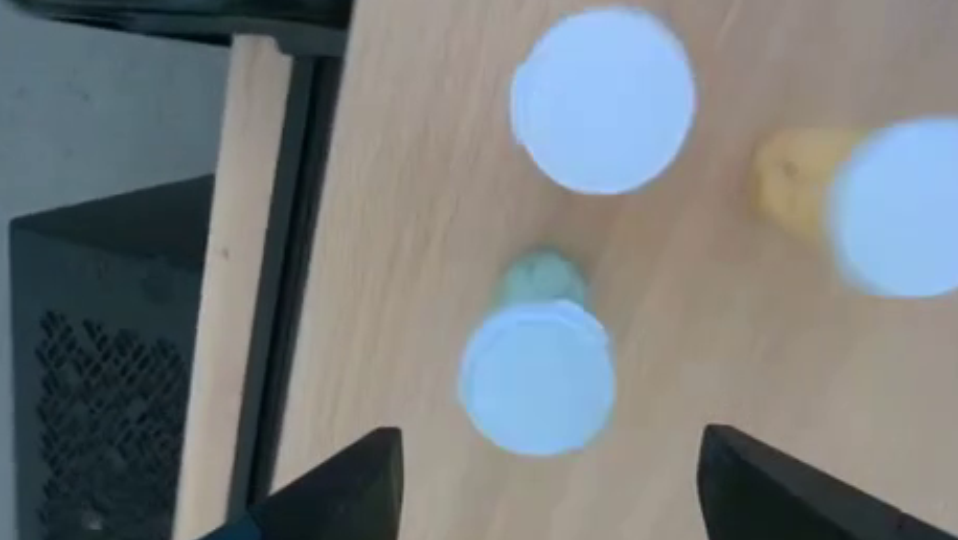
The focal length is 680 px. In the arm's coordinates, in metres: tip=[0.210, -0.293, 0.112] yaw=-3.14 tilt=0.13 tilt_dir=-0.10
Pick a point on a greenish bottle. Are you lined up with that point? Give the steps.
Greenish bottle: at (540, 371)
Where the gripper would land: (557, 434)
Offset right in the image ≈ -0.004 m
Offset up in the image ≈ 0.011 m
Image right, in the arm's axes = (cos(yaw), sin(yaw)) = (cos(-3.14), sin(-3.14)) = (-1.000, -0.002)
Image up, in the arm's axes = (-sin(yaw), cos(yaw)) = (0.002, -1.000)
Move = offset right × image right + offset up × image up = -0.004 × (-1.000, -0.002) + 0.011 × (0.002, -1.000) = (0.004, -0.011) m
Goal = tip + move = (0.210, -0.293) + (0.004, -0.011) = (0.214, -0.304) m
Distance to move = √(0.004² + (-0.011)²) = 0.012 m
Lined up (within 0.02 m)? 0.012 < 0.02, so yes
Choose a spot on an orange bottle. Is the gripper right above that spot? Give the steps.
Orange bottle: at (892, 206)
Where the gripper would land: (557, 434)
Offset right in the image ≈ 0.048 m
Offset up in the image ≈ 0.039 m
Image right, in the arm's axes = (cos(yaw), sin(yaw)) = (cos(-3.14), sin(-3.14)) = (-1.000, -0.002)
Image up, in the arm's axes = (-sin(yaw), cos(yaw)) = (0.002, -1.000)
Move = offset right × image right + offset up × image up = 0.048 × (-1.000, -0.002) + 0.039 × (0.002, -1.000) = (-0.048, -0.039) m
Goal = tip + move = (0.210, -0.293) + (-0.048, -0.039) = (0.162, -0.332) m
Distance to move = √((-0.048)² + (-0.039)²) = 0.062 m
Lined up (within 0.02 m)? 0.062 ≥ 0.02, so no
